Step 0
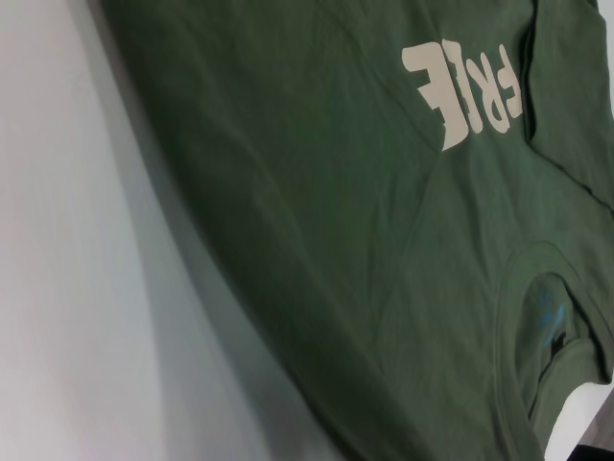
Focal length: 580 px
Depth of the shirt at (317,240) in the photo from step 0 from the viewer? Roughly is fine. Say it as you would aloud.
Twenty-one centimetres.
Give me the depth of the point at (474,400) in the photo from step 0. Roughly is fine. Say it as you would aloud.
Twenty-seven centimetres.
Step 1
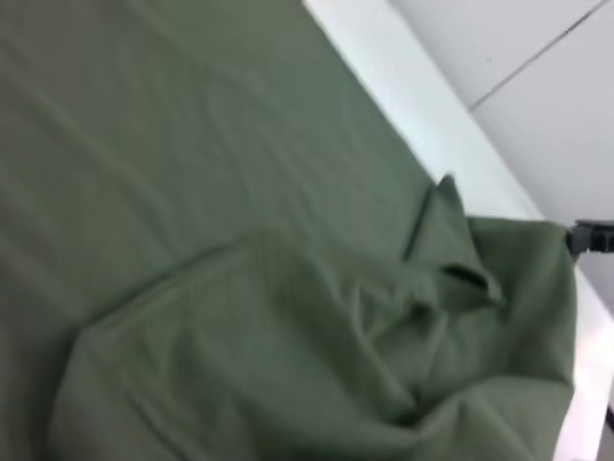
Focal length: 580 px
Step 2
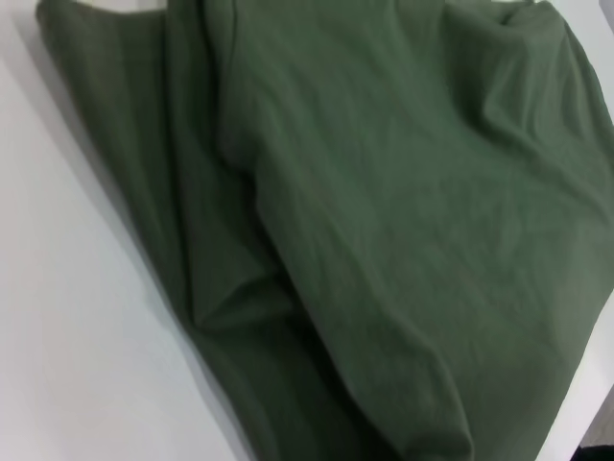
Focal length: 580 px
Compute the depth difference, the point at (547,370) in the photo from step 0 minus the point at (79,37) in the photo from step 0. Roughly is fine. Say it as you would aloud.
Seventeen centimetres.
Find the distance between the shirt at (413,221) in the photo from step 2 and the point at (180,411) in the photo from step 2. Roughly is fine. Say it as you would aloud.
Sixteen centimetres.
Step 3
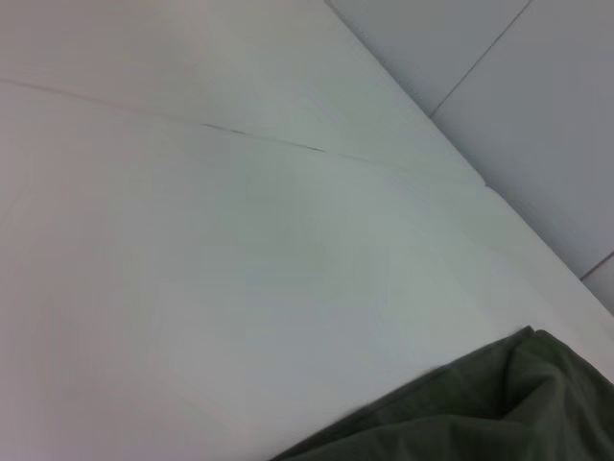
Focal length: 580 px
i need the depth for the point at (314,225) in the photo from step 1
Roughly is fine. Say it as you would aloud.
Thirty-seven centimetres.
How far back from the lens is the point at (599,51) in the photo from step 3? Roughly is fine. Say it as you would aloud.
Ninety-one centimetres.
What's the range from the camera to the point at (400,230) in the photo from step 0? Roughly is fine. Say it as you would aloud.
Twenty-five centimetres.
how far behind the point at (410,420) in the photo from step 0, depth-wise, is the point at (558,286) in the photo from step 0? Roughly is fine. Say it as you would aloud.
Fourteen centimetres.
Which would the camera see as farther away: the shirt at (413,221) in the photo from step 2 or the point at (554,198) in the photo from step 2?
The point at (554,198) in the photo from step 2.
